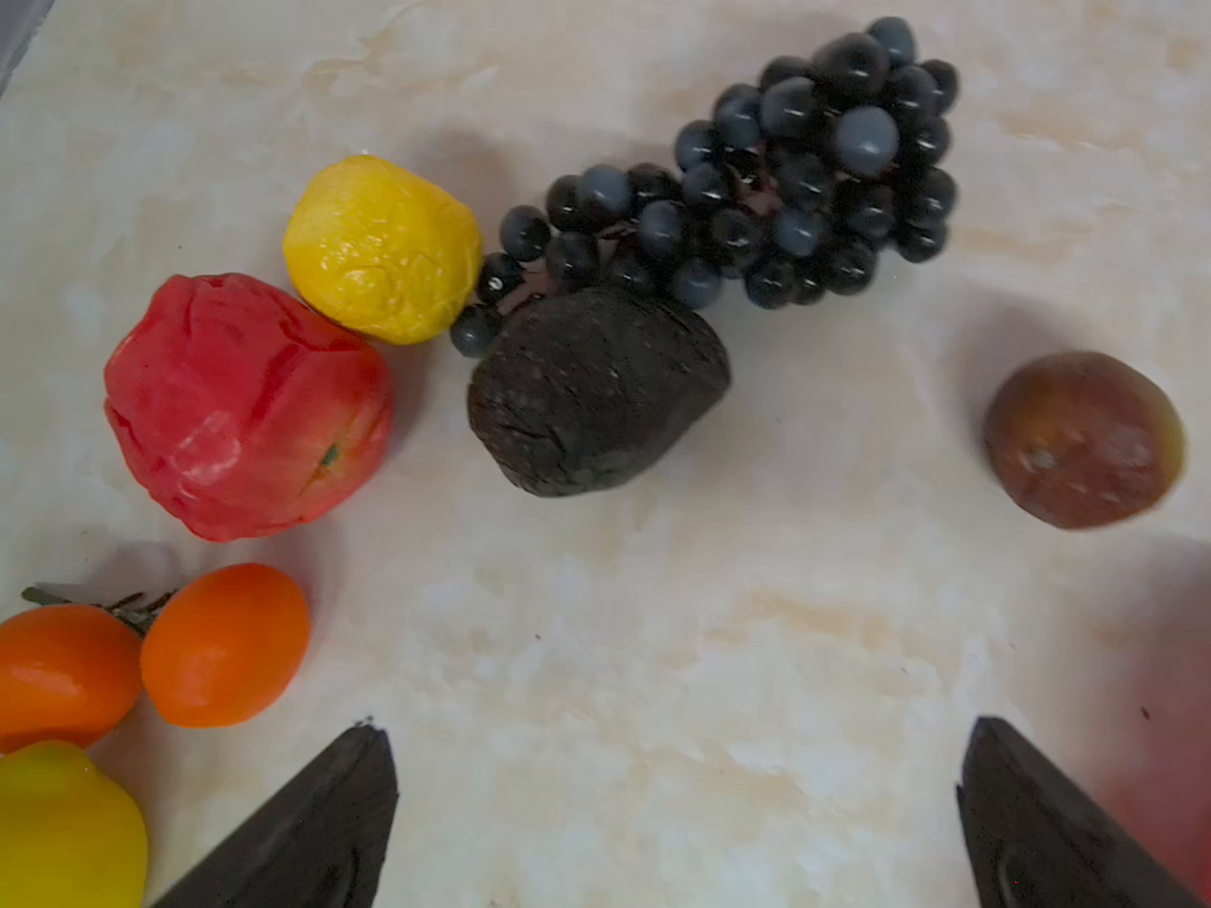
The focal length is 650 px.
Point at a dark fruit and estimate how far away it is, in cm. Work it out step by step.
Position in the image: (1085, 431)
Edges: (1056, 354), (1112, 522)
Apparent size = sqrt((1112 - 1056)**2 + (522 - 354)**2) = 177 px
Physical size ~ 4.9 cm
Depth = focal length * physical size / apparent size = 650 * 4.9 / 177 = 18.0 cm
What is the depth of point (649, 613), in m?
0.214
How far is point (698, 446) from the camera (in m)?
0.226
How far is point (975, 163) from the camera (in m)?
0.249
